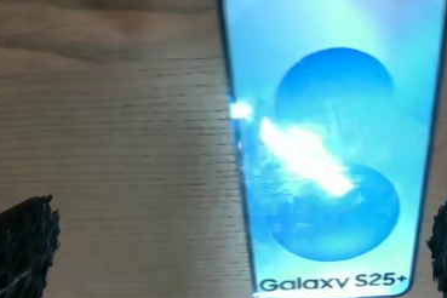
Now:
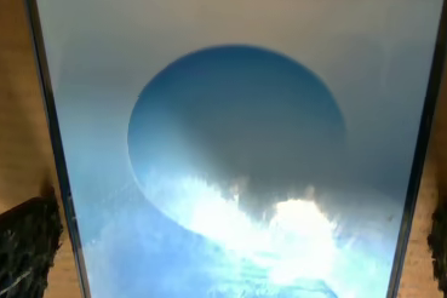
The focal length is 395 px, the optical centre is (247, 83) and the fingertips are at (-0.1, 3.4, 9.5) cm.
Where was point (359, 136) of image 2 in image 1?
[399, 83]
